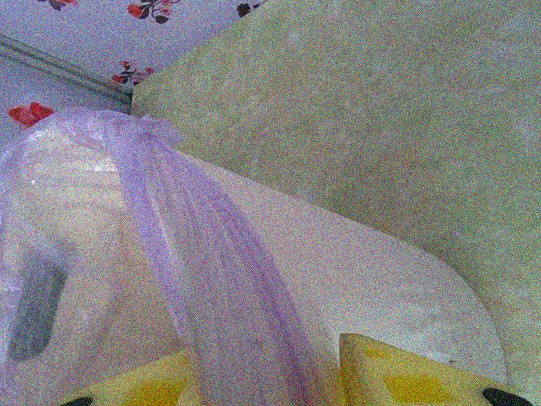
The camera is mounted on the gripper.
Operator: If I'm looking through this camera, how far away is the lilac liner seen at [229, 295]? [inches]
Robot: 3.1in.
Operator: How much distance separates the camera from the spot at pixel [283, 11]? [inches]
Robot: 20.5in.
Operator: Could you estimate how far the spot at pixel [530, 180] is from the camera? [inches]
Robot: 11.2in.
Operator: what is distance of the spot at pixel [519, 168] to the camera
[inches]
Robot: 11.5in.
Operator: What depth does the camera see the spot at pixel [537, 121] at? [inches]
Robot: 11.4in.
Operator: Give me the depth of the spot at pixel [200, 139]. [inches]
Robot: 24.0in.
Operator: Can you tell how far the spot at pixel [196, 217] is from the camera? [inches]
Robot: 3.4in.
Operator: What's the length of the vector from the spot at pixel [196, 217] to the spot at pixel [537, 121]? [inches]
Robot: 12.4in.
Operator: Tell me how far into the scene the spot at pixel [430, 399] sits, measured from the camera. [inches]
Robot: 2.7in.
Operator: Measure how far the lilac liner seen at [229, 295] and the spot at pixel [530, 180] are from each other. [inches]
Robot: 11.8in.
